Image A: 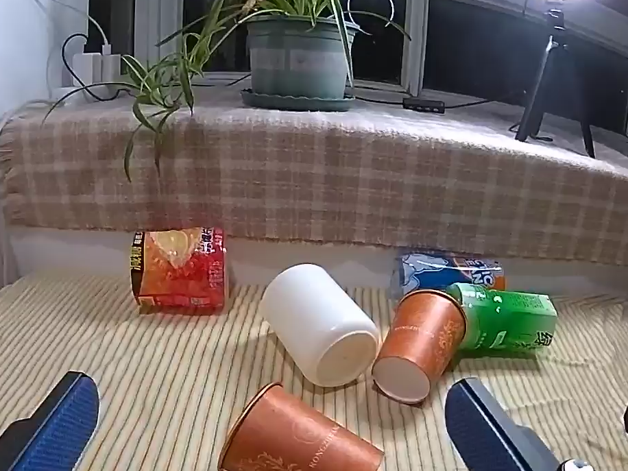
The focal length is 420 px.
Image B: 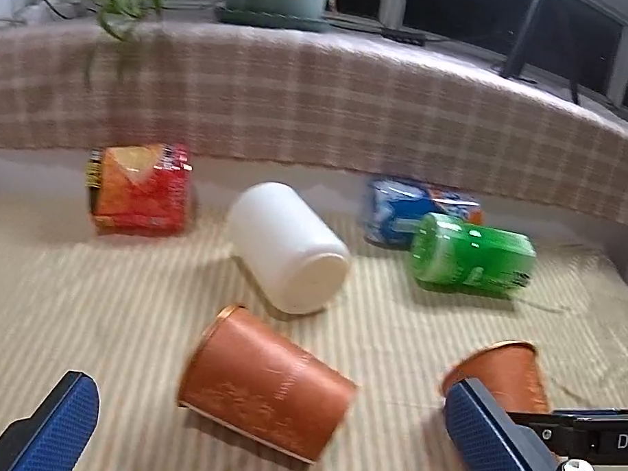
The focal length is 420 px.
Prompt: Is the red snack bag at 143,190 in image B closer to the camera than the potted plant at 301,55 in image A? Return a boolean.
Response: True

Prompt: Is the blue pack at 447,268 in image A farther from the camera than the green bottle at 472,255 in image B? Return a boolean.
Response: True

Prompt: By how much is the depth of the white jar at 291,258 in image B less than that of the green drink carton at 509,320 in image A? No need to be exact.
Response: 6 centimeters.

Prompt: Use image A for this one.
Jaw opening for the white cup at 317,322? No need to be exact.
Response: 7 centimeters.

